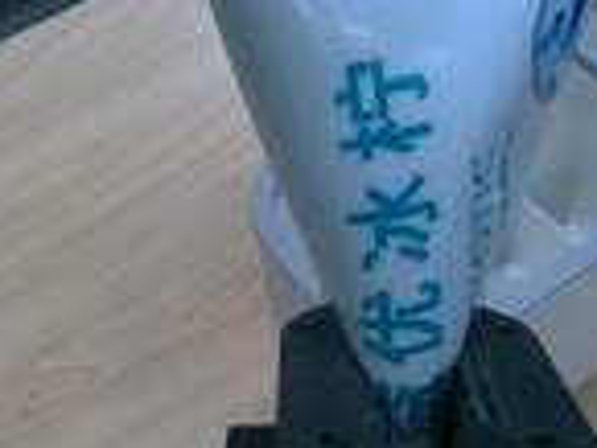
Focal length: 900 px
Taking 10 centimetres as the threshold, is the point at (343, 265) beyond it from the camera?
no
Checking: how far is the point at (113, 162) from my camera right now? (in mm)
It's 396 millimetres away.
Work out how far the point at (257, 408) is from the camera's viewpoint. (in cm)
Around 32.1 centimetres.
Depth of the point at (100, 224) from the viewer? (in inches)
About 14.8 inches from the camera.
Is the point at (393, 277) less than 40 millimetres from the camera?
no
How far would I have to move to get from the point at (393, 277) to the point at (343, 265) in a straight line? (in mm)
Approximately 5 millimetres.
